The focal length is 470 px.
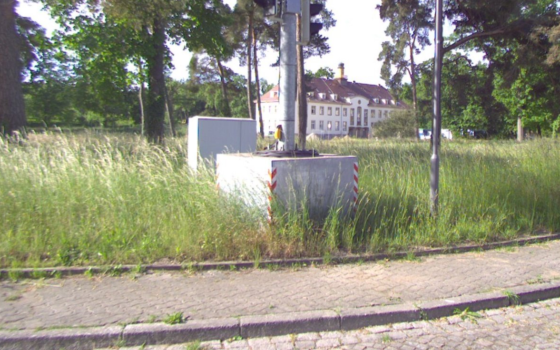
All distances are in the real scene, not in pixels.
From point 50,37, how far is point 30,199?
37.1 ft

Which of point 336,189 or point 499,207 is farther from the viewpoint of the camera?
point 499,207

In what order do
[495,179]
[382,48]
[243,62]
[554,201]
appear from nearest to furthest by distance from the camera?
[554,201], [495,179], [243,62], [382,48]

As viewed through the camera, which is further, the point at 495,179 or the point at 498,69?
the point at 498,69

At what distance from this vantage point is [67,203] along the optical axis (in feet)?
19.4

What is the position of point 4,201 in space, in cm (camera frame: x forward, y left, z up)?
(577, 315, -28)

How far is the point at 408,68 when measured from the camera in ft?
224

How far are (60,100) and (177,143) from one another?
1087 centimetres

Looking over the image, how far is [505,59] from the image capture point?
1928 centimetres

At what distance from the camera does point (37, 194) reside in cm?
596

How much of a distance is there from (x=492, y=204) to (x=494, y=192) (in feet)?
2.84

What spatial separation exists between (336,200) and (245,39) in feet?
148

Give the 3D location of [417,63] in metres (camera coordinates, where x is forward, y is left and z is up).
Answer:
(69.78, -21.09, 16.42)

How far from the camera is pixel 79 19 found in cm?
1590

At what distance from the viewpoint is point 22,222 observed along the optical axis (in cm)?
559

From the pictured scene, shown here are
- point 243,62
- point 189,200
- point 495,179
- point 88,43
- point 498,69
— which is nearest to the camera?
point 189,200

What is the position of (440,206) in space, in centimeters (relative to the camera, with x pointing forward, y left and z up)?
(636, -220, -41)

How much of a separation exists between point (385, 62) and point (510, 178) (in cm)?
6370

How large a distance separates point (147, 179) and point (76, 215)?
114 cm

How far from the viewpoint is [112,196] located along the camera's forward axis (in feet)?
19.6

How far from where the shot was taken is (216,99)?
186ft

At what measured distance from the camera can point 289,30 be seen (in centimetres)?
622

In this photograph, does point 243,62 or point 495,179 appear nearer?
point 495,179
